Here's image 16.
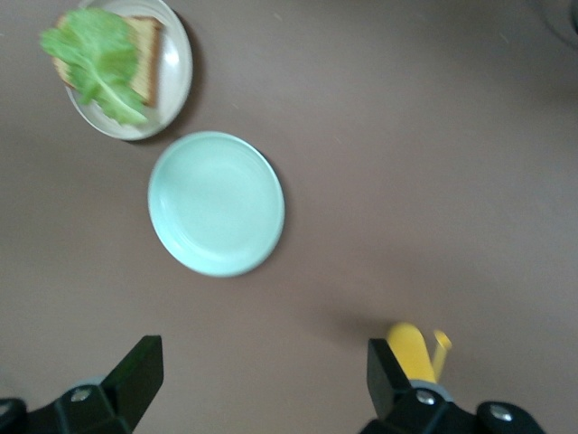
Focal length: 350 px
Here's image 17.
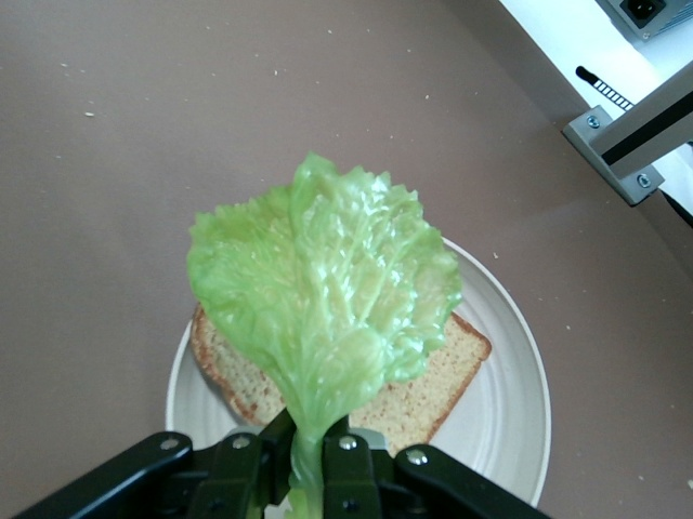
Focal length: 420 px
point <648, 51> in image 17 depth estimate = 38.7 cm
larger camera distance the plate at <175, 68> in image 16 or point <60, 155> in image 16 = point <60, 155> in image 16
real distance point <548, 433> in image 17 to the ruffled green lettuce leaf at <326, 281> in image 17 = 17.5 cm
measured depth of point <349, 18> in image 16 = 43.0 cm
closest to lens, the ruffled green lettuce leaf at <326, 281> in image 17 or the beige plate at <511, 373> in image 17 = the ruffled green lettuce leaf
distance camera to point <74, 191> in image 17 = 24.0 cm
